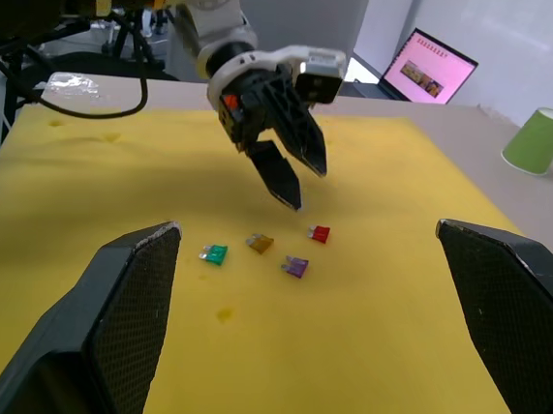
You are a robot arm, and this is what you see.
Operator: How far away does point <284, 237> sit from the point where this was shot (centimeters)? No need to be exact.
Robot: Its depth is about 32 centimeters.
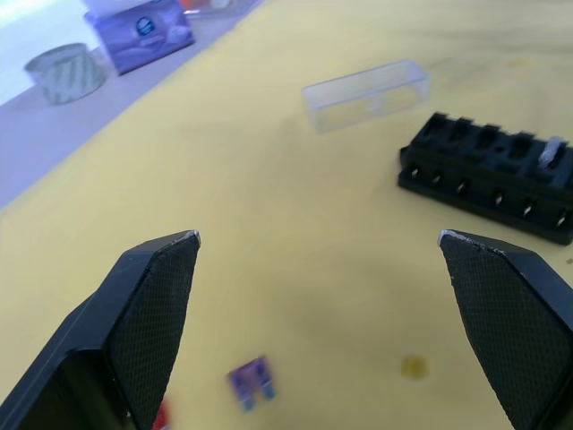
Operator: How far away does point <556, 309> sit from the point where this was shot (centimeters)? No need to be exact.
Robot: Its depth is about 6 centimeters.
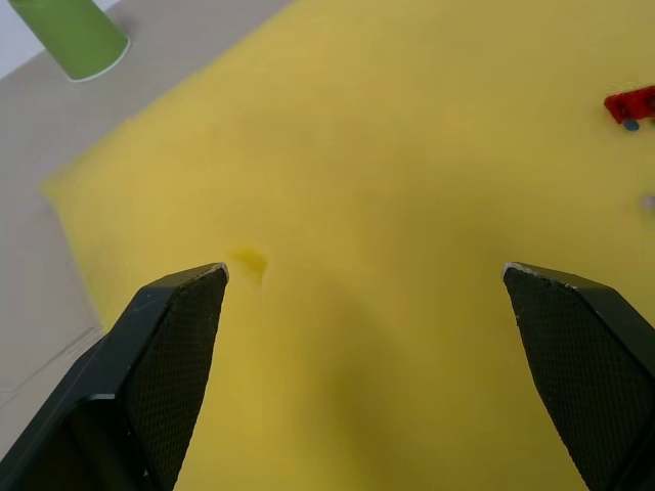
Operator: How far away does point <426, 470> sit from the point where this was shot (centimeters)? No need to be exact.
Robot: Its depth is about 9 centimeters.
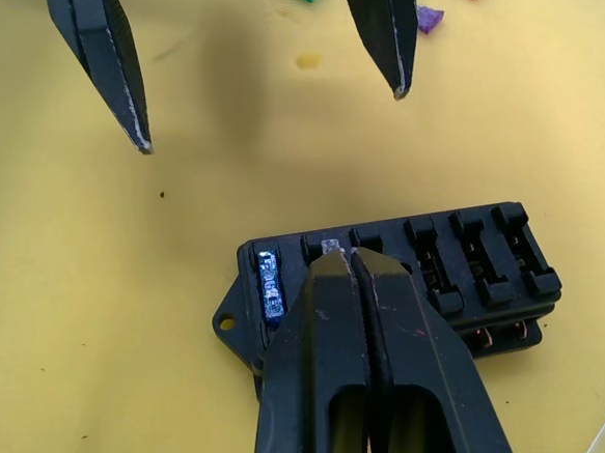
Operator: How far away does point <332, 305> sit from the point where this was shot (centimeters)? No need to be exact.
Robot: Its depth is about 7 centimeters.
